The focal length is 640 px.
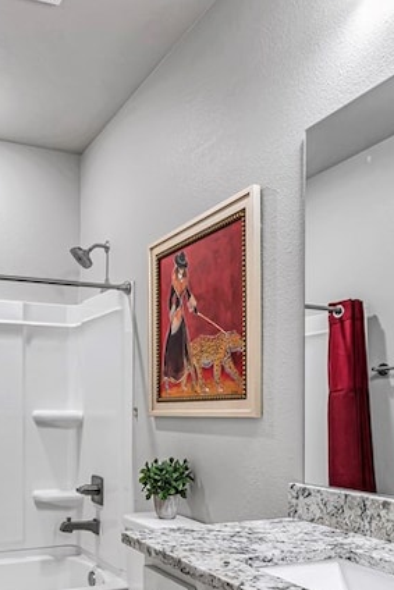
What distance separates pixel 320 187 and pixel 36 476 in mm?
2159

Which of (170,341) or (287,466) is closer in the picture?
(287,466)

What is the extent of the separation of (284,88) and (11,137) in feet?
6.03

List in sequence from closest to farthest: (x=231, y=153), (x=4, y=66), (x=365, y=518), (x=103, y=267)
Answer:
(x=365, y=518) < (x=231, y=153) < (x=4, y=66) < (x=103, y=267)

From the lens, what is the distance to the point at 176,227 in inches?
100

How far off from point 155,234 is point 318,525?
1.43 m

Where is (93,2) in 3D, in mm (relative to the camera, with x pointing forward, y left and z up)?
(2379, 374, 996)

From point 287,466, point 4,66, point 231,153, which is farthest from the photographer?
point 4,66

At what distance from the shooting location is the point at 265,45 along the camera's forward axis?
2133 millimetres

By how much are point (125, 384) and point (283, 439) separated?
1074mm

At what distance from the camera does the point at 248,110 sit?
2183 mm

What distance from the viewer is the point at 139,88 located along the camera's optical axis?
9.64ft

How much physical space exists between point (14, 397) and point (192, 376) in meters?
1.32

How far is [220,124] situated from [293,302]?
2.44ft

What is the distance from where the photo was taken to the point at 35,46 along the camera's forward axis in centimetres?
260

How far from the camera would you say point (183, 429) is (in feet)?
7.75

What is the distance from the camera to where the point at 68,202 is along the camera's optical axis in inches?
141

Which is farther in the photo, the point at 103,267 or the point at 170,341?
the point at 103,267

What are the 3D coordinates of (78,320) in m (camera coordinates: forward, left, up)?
(3.41, 0.64, -0.15)

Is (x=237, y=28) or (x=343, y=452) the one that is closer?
(x=343, y=452)

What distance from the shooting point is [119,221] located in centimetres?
306

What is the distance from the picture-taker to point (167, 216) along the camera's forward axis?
8.56 feet

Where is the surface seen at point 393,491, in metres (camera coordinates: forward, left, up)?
(1.50, -0.45, -0.46)
